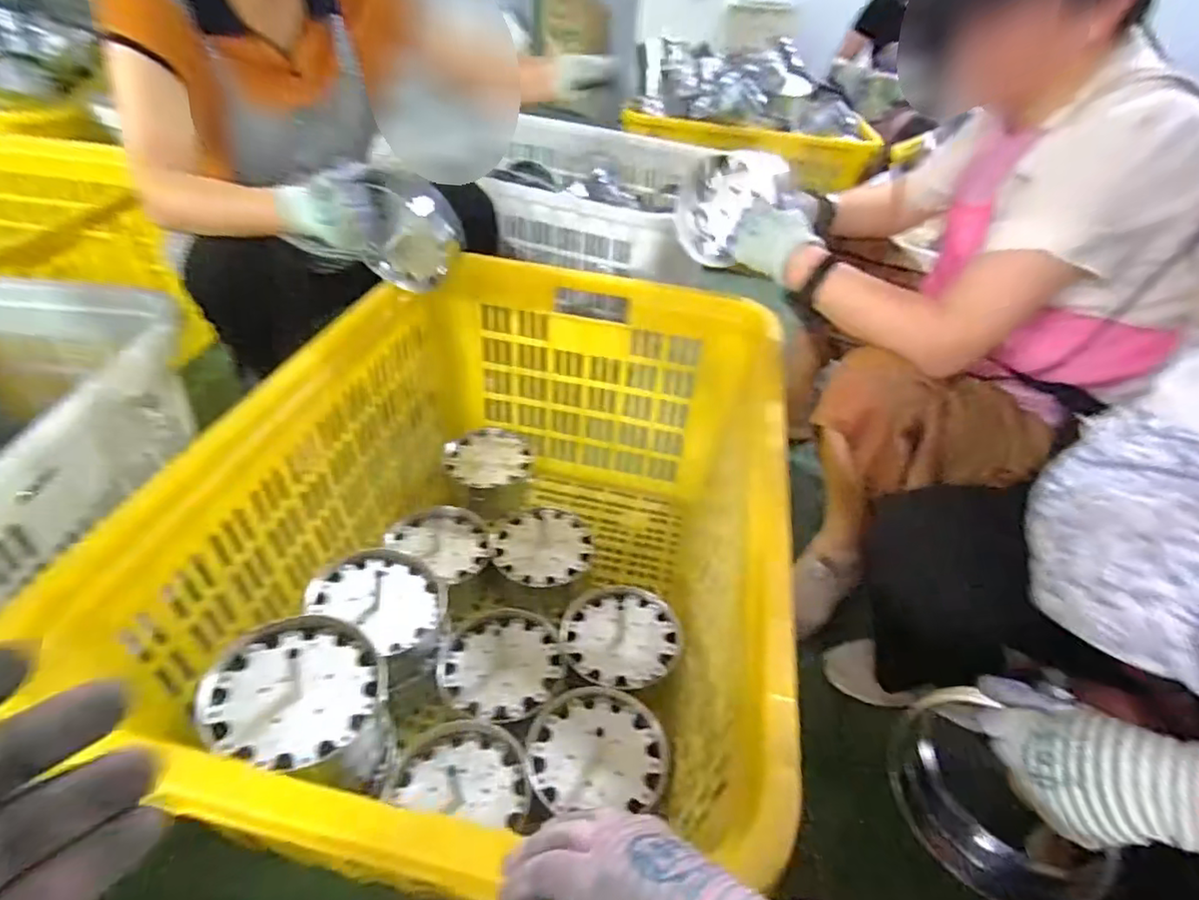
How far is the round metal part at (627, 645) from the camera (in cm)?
83.4
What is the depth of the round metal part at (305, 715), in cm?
63.0
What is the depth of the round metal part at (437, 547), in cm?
93.7
